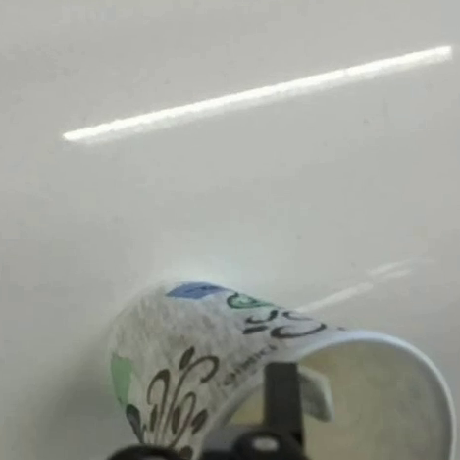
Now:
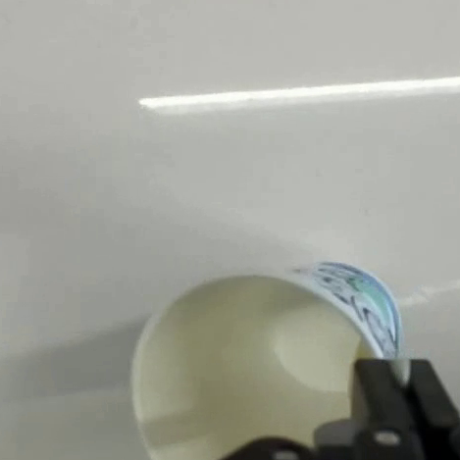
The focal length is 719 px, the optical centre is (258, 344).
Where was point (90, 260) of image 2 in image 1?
[78, 375]
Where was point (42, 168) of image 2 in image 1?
[11, 291]
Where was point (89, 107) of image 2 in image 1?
[52, 218]
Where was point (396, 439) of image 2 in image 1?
on the gripper
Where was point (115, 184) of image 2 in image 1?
[91, 292]
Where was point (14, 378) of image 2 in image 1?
out of view
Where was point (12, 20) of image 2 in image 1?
out of view
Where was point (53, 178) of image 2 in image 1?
[25, 300]
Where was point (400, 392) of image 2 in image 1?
on the gripper
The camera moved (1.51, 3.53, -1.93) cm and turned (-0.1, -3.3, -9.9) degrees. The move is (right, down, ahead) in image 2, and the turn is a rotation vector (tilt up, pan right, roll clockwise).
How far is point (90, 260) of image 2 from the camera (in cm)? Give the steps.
In image 1: (78, 375)
Lens distortion: small
Without the rotation = (78, 375) rotated by (0.1, 3.3, 9.9) degrees = (119, 346)
Shift in y = 346 - 260 = 86 px
Pixels from centre = 346 - 344 = 2 px
Depth = (focal length * move down - pixels from centre * move ahead) / shift = (719 * 3.53 - 2 * (-1.93)) / 86 = (2538.07 - (-3.86)) / 86 = 2541.93 / 86 = 29.6 cm
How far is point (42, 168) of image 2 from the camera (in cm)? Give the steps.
In image 1: (11, 291)
Lens distortion: small
Without the rotation = (11, 291) rotated by (0.1, 3.3, 9.9) degrees = (69, 253)
Shift in y = 253 - 168 = 85 px
Pixels from centre = 253 - 344 = -91 px
Depth = (focal length * move down - pixels from centre * move ahead) / shift = (719 * 3.53 - (-91) * (-1.93)) / 85 = (2538.07 - 175.63) / 85 = 2362.44 / 85 = 27.8 cm
